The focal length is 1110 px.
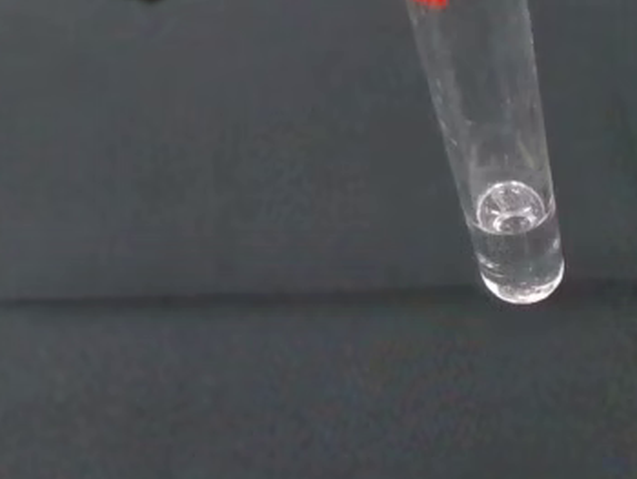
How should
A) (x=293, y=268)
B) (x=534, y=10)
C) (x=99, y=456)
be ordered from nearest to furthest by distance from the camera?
(x=99, y=456) → (x=293, y=268) → (x=534, y=10)

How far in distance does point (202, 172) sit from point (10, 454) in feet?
0.616

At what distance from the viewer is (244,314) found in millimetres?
535

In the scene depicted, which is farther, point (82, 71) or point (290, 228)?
point (82, 71)

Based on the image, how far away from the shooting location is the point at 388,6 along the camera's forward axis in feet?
2.258

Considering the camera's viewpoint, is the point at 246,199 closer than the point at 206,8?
Yes

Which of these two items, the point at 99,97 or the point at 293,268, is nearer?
the point at 293,268

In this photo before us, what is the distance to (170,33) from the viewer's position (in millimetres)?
693

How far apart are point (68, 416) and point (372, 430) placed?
13.8 centimetres

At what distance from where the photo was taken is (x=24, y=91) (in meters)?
0.668

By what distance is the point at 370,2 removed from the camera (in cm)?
69.3

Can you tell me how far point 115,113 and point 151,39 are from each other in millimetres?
72

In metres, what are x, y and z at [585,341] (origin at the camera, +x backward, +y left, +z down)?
(-0.506, -0.118, 0.045)

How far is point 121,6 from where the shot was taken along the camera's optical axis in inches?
28.24

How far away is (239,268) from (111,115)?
0.150 meters

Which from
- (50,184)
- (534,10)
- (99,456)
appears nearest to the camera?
(99,456)

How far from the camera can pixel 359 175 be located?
1.939 ft

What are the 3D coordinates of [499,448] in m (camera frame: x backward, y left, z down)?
(-0.473, -0.075, 0.087)

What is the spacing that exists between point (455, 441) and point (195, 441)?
11.2 centimetres

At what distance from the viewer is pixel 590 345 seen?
0.504 metres

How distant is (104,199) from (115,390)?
0.127m

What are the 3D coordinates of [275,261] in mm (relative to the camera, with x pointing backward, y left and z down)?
(-555, 21, 11)

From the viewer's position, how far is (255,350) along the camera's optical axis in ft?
1.703
